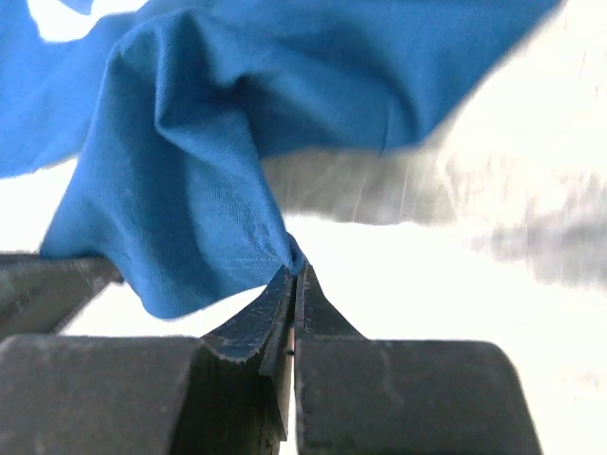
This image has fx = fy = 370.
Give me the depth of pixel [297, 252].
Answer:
I'd estimate 5.4 inches.
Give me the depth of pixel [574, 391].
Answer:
I'd estimate 6.5 inches.
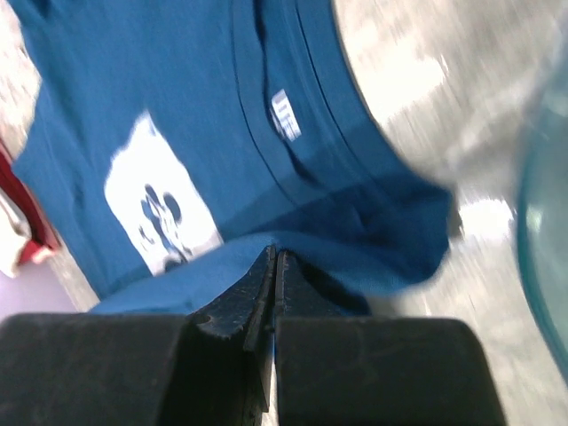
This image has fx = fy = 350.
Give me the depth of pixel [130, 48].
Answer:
I'd estimate 10.1 inches.
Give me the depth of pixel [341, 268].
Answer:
I'd estimate 6.1 inches.
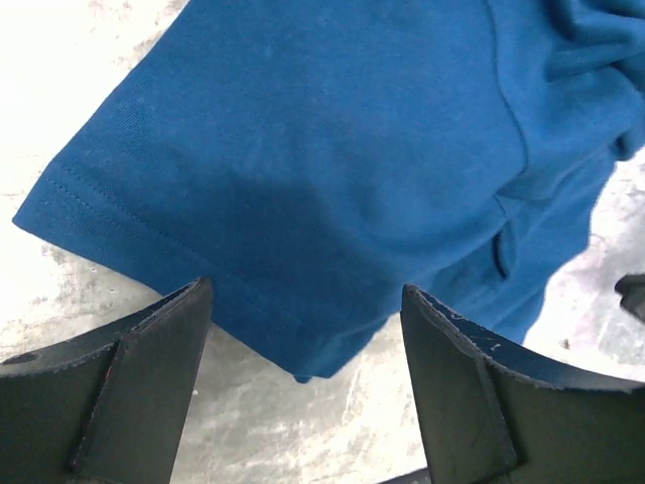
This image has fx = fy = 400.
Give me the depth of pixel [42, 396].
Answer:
I'd estimate 2.4 inches.
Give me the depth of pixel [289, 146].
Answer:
I'd estimate 6.1 inches.
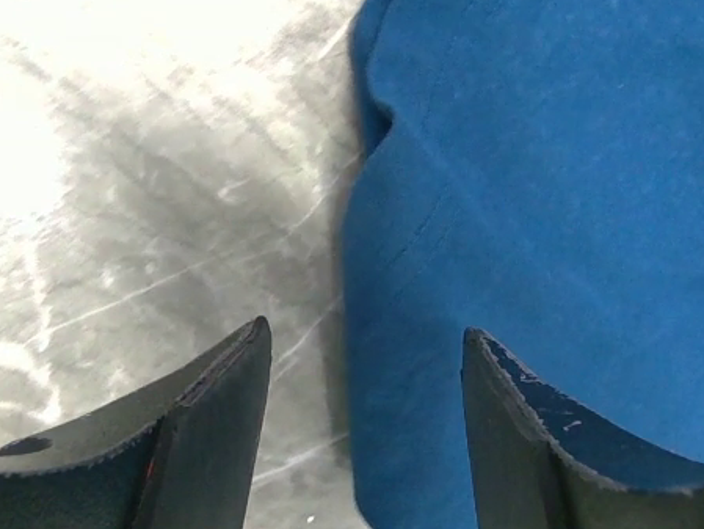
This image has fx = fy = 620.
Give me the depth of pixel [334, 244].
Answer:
I'd estimate 6.5 inches.
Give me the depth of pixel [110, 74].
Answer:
I'd estimate 5.4 inches.
